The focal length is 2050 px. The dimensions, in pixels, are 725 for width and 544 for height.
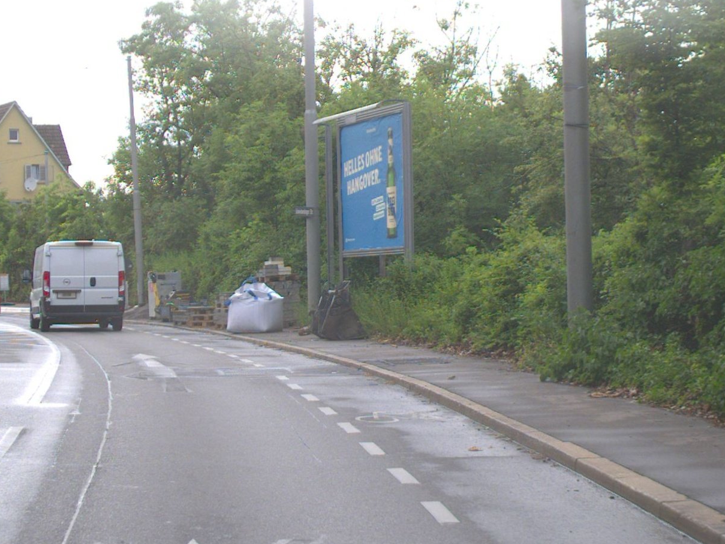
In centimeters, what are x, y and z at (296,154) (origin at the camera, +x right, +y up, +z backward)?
(-192, 339, -5968)

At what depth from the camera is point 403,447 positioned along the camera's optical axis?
16.1 metres

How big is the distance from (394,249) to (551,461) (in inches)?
999

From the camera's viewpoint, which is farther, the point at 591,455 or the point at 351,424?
the point at 351,424

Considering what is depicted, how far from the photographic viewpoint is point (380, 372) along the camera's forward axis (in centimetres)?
2627

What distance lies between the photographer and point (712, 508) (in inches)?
451

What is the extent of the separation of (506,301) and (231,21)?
147ft

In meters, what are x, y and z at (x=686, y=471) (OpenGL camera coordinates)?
(2.08, -1.27, -13.22)

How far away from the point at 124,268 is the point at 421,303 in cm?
1564

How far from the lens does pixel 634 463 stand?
13.9 metres

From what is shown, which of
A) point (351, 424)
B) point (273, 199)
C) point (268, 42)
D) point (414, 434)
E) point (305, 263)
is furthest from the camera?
point (268, 42)

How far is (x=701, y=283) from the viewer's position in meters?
19.2

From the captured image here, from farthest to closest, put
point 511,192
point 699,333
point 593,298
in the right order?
point 511,192 > point 593,298 > point 699,333

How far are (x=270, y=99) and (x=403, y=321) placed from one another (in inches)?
1474

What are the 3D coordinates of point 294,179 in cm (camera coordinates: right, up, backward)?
(-173, 233, -5183)

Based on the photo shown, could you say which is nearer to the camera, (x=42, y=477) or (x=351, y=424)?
(x=42, y=477)

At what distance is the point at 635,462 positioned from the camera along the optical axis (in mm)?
13888

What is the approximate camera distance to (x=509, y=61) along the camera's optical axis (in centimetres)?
4532

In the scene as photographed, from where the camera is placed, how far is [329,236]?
42711mm

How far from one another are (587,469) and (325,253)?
34669 mm

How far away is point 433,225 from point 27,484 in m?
25.2

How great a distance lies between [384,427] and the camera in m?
18.0

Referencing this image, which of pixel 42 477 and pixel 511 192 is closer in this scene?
pixel 42 477
